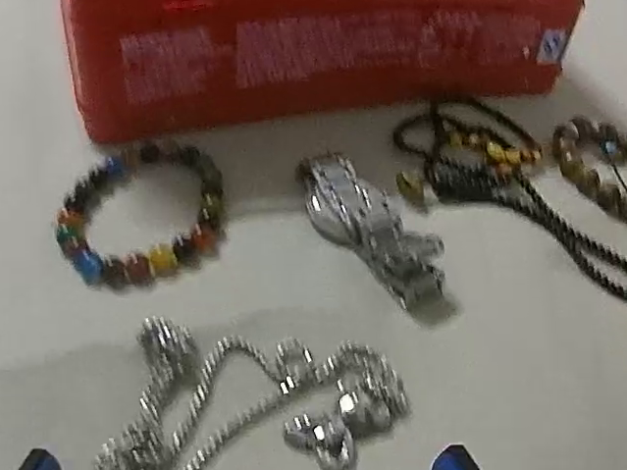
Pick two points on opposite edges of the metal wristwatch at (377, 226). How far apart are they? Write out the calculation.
True size ≈ 2.2 cm
Endpoints: (355, 253), (396, 205)
Apparent size = √((396 - 355)² + (253 - 205)²) = 63 px
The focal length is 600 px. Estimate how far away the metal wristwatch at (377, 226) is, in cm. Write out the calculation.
Depth = focal length × true size / apparent size = 600 × 2.2 / 63 = 21.0 cm
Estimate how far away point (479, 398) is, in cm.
16.7
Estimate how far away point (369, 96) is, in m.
0.254
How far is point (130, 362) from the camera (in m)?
0.170
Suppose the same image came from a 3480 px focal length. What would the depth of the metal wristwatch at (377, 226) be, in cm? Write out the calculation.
Depth = focal length × true size / apparent size = 3480 × 2.2 / 63 = 121.5 cm
